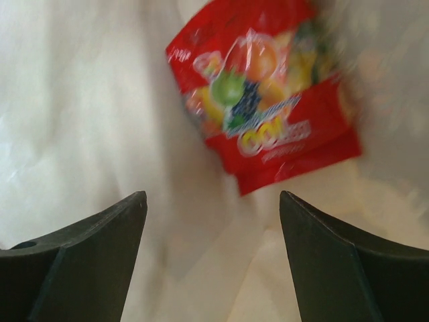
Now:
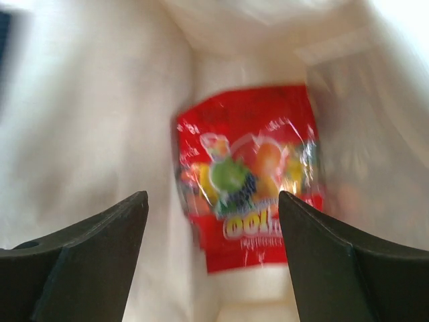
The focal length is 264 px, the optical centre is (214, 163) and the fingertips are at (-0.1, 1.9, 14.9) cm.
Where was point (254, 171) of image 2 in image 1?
[252, 77]
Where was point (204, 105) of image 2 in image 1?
[188, 28]
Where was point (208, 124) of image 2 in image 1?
[197, 45]
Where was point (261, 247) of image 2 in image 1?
[285, 157]
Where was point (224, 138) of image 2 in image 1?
[215, 53]
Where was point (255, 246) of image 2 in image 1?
[277, 157]
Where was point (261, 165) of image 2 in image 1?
[257, 69]
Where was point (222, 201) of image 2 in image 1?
[228, 118]
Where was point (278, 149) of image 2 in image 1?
[273, 45]
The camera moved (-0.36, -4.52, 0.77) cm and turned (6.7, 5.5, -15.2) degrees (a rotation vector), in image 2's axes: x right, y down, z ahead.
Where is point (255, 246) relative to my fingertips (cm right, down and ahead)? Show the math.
Match in image 1: (277, 157)
Lens distortion: small
Without the rotation = (277, 157) rotated by (-6.7, -5.5, 15.2) degrees = (247, 201)
Parallax in y = 201 - 246 = -45 px
Pixels from centre = 201 - 163 = 38 px
Depth = (focal length × move down - pixels from centre × move ahead) / parallax = (264 × (-4.52) - 38 × 0.77) / (-45) = (-1193.28 - 29.26) / (-45) = -1222.54 / (-45) = 27.2 cm
Right of the camera = (x - centre x) × depth / focal length = (255 - 214) × 27.2 / 264 = 4.2 cm
Down from the camera = (y - centre y) × depth / focal length = (246 - 163) × 27.2 / 264 = 8.6 cm
Offset = (right, down, depth) - fingertips = (4.2, 8.6, 27.2) - (-0.1, 1.9, 14.9) = (4.3, 6.7, 12.3) cm
Between the fingers? no
